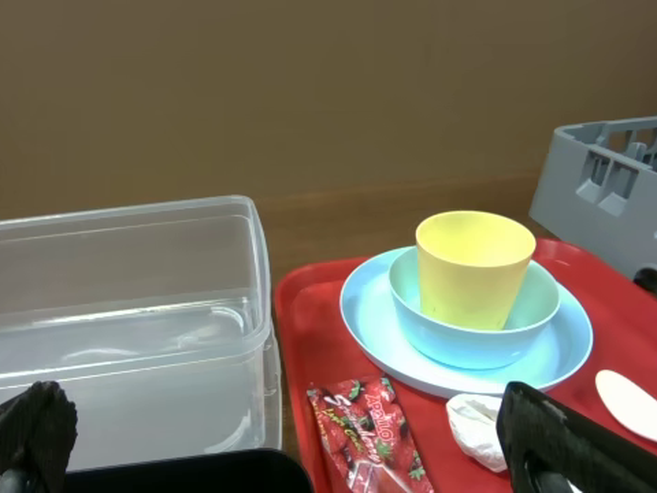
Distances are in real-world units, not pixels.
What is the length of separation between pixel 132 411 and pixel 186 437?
7.5 cm

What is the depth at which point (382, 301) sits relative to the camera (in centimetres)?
40.2

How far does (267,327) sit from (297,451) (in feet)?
0.33

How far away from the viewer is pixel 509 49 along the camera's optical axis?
58.9 centimetres

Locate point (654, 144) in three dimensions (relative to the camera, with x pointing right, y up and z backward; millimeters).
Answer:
(368, 115, -536)

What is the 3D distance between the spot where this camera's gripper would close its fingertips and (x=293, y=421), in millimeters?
213

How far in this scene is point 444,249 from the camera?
33.5cm

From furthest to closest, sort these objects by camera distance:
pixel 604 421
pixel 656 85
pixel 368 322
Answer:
1. pixel 656 85
2. pixel 368 322
3. pixel 604 421

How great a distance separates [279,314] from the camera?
37.8 centimetres

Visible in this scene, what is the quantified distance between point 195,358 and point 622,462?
177mm

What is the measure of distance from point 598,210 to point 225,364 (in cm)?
39.9

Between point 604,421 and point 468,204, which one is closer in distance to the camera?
point 604,421

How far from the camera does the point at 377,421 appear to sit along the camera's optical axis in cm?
28.9

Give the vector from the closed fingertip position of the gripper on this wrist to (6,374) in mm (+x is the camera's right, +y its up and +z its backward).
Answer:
(-141, -26, -98)

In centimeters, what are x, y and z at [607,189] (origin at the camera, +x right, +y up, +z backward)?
(26.0, 5.3, -44.0)

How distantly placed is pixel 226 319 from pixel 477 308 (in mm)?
206

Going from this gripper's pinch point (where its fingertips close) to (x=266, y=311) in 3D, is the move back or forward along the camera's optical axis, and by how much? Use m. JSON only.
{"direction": "forward", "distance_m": 0.135}

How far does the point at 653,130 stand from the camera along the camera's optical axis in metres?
0.53

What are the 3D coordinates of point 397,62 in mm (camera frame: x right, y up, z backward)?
(86, 232, -570)

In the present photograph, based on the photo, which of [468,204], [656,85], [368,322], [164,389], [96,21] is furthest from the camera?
[656,85]

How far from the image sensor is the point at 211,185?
1.974 feet

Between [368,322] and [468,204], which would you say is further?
[468,204]

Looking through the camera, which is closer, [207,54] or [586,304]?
[586,304]

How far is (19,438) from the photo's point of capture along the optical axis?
7.2 centimetres

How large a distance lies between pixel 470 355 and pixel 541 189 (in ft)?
0.98

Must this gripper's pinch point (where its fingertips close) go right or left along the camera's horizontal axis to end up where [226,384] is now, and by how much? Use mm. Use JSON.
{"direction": "left", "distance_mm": 42}

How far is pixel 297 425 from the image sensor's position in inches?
10.94
